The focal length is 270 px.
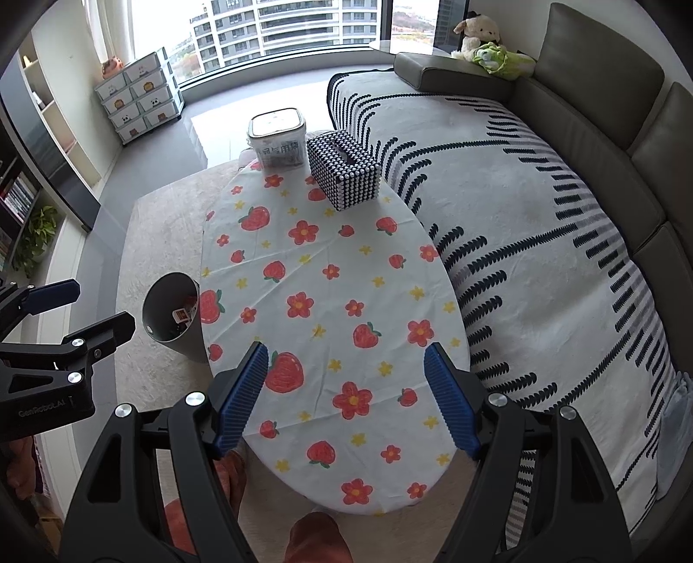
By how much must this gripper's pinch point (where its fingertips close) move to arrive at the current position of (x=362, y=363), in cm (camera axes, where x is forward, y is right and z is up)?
(34.0, 2.9, -11.8)

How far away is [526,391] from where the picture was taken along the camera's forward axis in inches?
16.81

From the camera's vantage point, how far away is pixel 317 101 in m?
1.73

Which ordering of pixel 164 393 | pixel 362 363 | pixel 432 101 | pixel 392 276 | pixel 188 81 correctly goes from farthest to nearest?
pixel 188 81, pixel 432 101, pixel 164 393, pixel 392 276, pixel 362 363

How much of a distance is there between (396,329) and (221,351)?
348 millimetres

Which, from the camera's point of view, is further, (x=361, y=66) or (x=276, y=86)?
(x=361, y=66)

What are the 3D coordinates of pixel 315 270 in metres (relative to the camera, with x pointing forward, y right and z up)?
(0.558, -0.065, 0.018)

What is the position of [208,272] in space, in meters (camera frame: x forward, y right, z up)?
(0.560, -0.318, 0.015)

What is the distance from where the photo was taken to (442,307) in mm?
516

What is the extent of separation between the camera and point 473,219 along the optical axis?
58.5 centimetres

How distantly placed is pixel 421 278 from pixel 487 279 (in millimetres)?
152

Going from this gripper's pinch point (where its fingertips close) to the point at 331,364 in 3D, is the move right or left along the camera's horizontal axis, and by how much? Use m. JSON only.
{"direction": "left", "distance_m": 0.028}

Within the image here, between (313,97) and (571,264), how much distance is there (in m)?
2.08

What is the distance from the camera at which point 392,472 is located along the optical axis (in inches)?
14.71

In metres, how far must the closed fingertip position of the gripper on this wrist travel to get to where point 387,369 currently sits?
0.37

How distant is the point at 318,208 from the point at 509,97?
118.2cm

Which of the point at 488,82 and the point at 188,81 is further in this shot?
the point at 188,81

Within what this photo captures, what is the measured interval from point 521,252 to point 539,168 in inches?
16.70

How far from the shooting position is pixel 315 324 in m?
0.51

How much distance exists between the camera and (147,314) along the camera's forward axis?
2.136ft

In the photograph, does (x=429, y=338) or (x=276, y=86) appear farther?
(x=276, y=86)

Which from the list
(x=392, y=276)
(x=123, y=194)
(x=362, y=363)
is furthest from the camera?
(x=123, y=194)

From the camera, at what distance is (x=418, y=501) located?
344 millimetres

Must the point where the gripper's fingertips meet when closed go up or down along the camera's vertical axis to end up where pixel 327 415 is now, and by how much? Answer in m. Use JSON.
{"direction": "down", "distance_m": 0.205}

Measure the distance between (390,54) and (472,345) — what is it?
1388 millimetres

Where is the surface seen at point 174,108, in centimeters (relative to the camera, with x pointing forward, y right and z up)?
(164.3, -152.8, 152.2)

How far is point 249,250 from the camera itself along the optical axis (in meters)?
0.58
